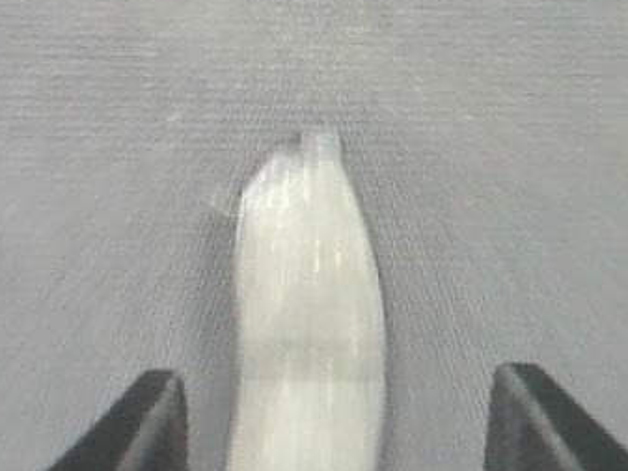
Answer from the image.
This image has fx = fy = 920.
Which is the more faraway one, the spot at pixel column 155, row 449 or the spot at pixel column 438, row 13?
spot at pixel column 438, row 13
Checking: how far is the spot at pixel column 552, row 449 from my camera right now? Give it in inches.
3.8
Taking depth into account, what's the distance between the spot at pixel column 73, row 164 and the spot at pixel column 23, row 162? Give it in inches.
0.5
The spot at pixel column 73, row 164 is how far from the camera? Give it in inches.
9.7
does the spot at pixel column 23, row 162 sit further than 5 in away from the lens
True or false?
True.
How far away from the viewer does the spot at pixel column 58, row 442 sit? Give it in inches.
9.3
